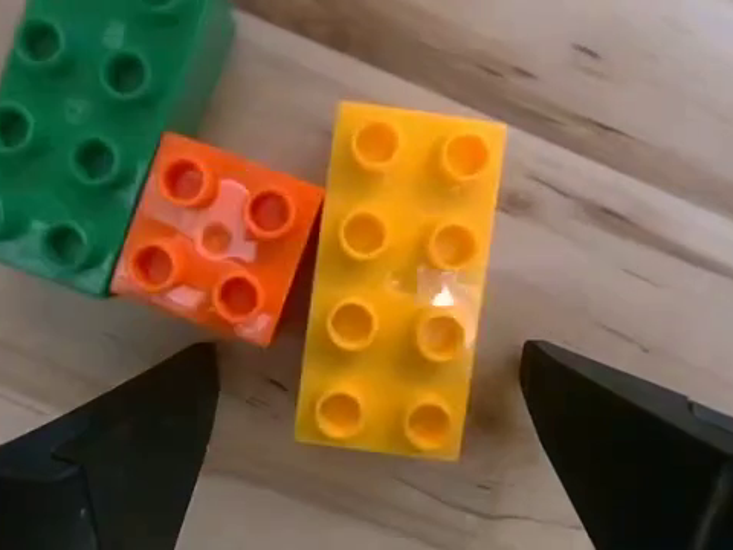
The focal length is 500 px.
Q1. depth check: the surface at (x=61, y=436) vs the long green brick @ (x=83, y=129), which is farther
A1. long green brick @ (x=83, y=129)

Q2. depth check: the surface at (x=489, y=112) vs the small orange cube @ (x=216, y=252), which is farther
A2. surface at (x=489, y=112)

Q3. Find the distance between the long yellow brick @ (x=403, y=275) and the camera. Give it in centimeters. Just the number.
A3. 8.8

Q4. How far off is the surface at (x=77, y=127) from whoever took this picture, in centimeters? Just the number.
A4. 8.4

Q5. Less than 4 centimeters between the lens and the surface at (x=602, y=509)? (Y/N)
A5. N

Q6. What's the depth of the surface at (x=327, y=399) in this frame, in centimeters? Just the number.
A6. 8.6

